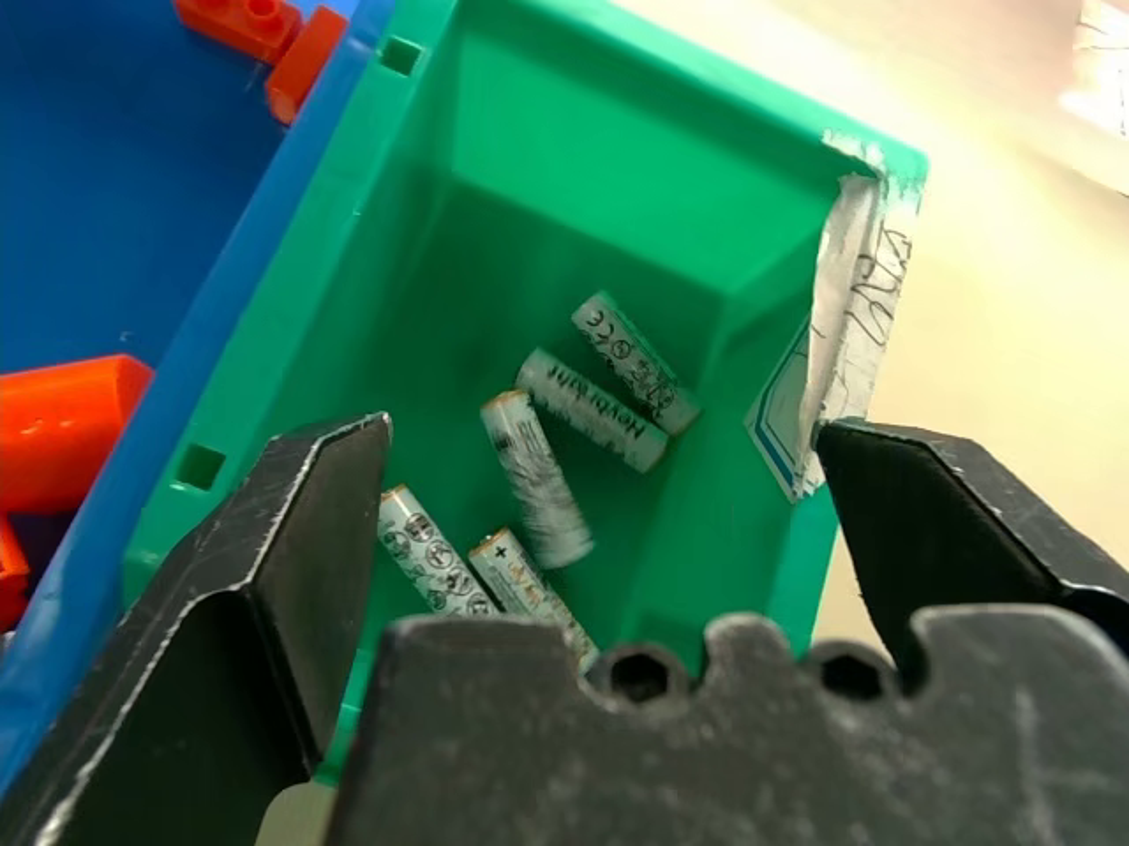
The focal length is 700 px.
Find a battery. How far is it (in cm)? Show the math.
Location: (561, 538)
Opposite edges: (503, 393), (570, 563)
Apparent span = √((570 − 503)² + (563 − 393)²) = 183 px
Physical span ≈ 5.0 cm
Depth = focal length × physical span ÷ apparent span = 700 × 5.0 ÷ 183 = 19.1 cm
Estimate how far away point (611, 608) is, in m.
0.197
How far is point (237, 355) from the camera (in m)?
0.115
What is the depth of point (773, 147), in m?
0.159
